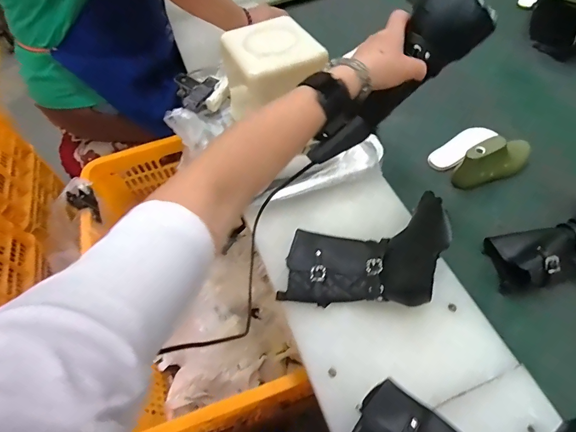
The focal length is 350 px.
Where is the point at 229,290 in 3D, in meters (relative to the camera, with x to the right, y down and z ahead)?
(-0.146, 0.185, 0.867)

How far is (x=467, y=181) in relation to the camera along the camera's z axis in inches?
24.24

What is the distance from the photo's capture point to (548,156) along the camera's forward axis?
67.3 centimetres

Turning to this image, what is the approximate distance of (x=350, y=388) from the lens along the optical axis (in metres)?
0.43

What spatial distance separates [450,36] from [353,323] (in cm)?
37.6

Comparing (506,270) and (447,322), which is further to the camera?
(506,270)

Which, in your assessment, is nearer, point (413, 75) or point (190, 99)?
point (413, 75)

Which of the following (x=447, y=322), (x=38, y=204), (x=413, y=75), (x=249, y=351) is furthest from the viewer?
(x=38, y=204)

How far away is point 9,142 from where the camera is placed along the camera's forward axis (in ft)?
3.65

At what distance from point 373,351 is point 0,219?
3.317 feet

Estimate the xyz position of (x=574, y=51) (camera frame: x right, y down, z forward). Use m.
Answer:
(0.643, -0.370, 0.793)

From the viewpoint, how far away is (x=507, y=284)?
517 mm

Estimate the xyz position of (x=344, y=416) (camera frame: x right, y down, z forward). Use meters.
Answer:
(0.066, 0.234, 0.411)

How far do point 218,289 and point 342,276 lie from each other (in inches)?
19.42

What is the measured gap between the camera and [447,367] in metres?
0.44

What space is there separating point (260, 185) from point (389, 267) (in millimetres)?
226

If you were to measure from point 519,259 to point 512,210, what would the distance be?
136 millimetres

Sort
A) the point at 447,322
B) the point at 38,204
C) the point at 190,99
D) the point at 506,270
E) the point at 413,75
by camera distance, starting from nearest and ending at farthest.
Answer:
the point at 413,75 → the point at 447,322 → the point at 506,270 → the point at 190,99 → the point at 38,204

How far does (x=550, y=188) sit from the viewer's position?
2.070 ft

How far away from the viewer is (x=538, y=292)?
1.689 ft

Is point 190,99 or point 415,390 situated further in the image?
point 190,99

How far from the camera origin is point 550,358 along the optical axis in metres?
0.48

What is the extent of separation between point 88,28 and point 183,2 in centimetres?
19.7
